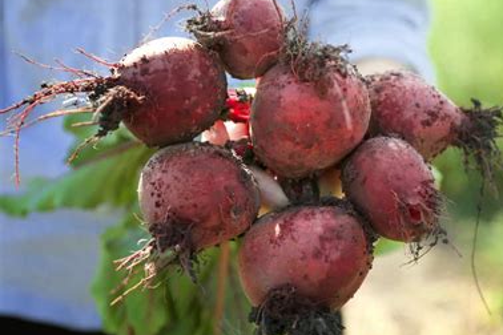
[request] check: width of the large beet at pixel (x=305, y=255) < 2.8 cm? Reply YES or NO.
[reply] NO
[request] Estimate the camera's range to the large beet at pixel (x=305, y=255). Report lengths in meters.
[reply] Looks like 0.726 m.
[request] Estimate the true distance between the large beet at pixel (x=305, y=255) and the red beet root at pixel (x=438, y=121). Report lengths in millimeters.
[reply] Estimated: 122 mm.
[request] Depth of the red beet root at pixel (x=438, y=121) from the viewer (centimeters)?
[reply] Close to 79.2 cm.
